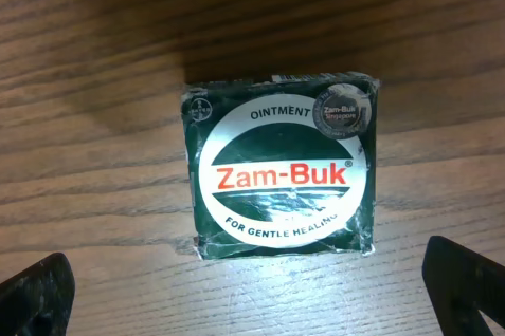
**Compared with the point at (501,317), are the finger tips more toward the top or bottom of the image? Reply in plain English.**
The finger tips are nearer the top of the image than the point at (501,317).

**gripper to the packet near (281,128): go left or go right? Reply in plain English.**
Right, judging by the image.

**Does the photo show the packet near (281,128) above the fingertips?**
Yes.

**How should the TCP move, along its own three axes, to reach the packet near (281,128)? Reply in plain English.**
Move the gripper 0.013 metres to the right, 0.032 metres up and 0.032 metres forward.

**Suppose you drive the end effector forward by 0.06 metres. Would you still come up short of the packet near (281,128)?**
no

